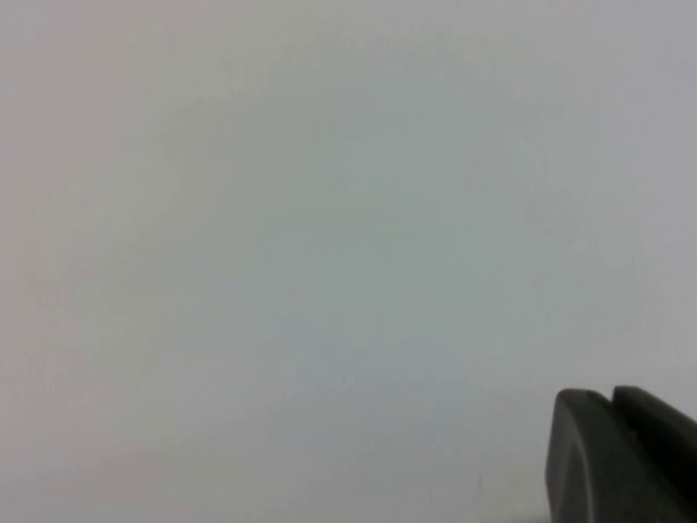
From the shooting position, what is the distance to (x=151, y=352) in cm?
41.1

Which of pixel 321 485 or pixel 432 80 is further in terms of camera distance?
pixel 321 485

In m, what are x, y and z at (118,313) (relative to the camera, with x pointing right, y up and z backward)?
(-0.139, -0.026, -0.405)

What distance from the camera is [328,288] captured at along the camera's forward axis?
398 mm

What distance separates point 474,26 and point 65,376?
1.045 feet

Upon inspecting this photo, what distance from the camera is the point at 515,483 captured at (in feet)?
1.638

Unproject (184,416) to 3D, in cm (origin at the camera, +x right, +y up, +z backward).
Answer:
(-10.5, -9.6, -43.5)

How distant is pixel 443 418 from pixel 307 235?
0.582 feet

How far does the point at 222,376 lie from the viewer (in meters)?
0.422

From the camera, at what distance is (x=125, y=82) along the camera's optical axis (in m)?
0.363

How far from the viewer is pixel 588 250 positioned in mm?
407

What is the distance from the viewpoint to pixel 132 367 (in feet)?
1.357

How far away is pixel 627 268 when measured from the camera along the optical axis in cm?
41.8

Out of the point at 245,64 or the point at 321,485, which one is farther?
the point at 321,485

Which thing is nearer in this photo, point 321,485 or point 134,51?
point 134,51

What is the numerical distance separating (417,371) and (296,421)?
90mm

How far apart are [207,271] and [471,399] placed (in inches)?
8.06

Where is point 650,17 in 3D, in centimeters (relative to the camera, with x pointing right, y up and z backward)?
(16.9, 14.0, -36.6)

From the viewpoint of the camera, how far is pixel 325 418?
457 millimetres

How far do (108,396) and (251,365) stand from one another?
0.092m

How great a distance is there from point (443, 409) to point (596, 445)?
15.17 inches
